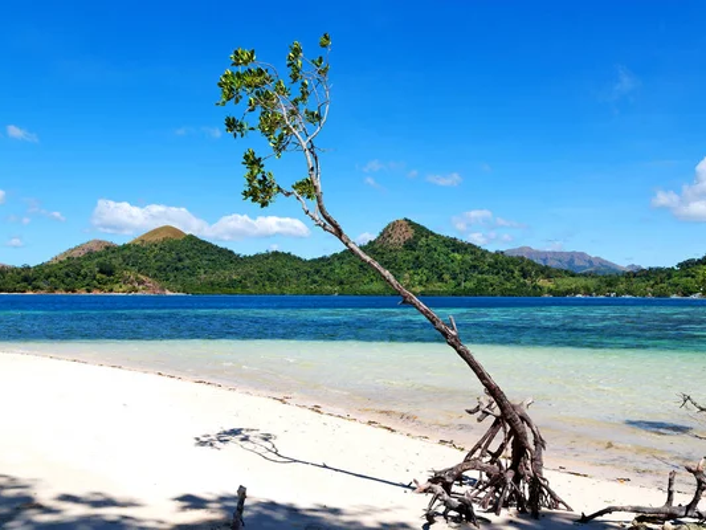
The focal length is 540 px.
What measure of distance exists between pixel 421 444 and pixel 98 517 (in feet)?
20.5

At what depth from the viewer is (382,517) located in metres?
5.71

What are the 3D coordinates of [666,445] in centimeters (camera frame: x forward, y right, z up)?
(1088, 643, -370)

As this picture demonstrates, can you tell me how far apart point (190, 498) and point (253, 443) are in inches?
128

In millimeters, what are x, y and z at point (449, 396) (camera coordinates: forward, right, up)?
(15889, 2865, -3906)

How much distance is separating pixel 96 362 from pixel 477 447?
64.0ft

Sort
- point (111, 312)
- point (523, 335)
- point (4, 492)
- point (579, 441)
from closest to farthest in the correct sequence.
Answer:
point (4, 492)
point (579, 441)
point (523, 335)
point (111, 312)

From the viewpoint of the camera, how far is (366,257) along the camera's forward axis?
6.74 metres

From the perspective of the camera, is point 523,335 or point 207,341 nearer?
point 207,341

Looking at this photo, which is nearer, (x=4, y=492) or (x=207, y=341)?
(x=4, y=492)

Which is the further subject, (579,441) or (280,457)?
(579,441)

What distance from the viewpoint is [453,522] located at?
5504 mm

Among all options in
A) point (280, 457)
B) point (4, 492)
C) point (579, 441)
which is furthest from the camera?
point (579, 441)

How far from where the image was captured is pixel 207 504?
5685 millimetres

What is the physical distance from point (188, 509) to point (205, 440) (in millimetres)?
3557

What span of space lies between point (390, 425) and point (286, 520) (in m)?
6.85

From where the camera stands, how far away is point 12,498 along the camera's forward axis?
212 inches

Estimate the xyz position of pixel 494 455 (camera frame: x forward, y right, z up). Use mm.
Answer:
(6279, 1662, -2230)

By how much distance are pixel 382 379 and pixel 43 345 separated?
21.1 m

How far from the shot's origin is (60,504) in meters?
5.34

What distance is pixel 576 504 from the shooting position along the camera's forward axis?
22.6 feet

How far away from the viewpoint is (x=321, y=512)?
5.79m

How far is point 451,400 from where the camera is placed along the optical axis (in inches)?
601
